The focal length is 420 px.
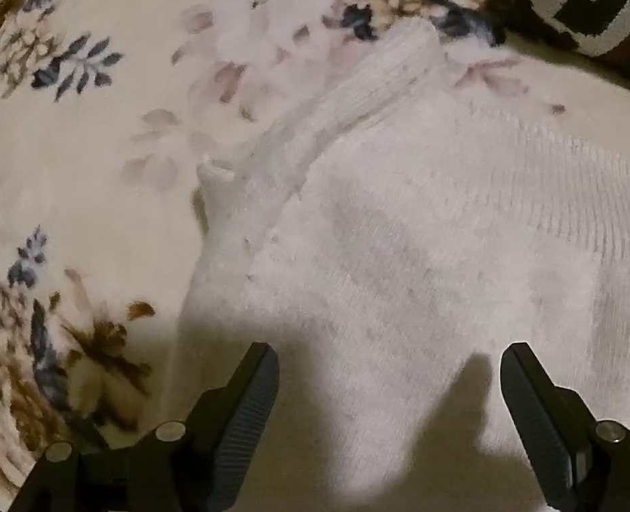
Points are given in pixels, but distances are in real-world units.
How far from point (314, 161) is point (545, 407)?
124 mm

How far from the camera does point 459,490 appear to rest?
12.4cm

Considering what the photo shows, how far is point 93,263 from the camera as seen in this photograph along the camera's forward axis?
18.5 cm

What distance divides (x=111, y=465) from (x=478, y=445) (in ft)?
0.39

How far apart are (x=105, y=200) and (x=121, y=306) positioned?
0.06 m

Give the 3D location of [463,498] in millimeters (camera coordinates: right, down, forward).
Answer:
(48, 87, 122)

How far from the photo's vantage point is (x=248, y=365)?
0.11 meters

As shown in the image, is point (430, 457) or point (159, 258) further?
point (159, 258)

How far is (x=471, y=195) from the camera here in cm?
15.9

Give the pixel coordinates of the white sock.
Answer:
(484,267)

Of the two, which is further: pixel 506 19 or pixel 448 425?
pixel 506 19

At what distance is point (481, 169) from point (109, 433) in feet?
0.67

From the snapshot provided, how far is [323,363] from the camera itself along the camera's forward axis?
0.14 m

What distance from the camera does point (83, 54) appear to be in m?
0.23

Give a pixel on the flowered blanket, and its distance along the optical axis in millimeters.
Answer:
(81, 51), 233 millimeters

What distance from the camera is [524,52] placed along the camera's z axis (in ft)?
0.66

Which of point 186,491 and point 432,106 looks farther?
point 432,106

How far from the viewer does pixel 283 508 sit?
5.19 inches

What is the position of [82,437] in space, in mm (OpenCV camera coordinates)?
(-115, 86, 163)
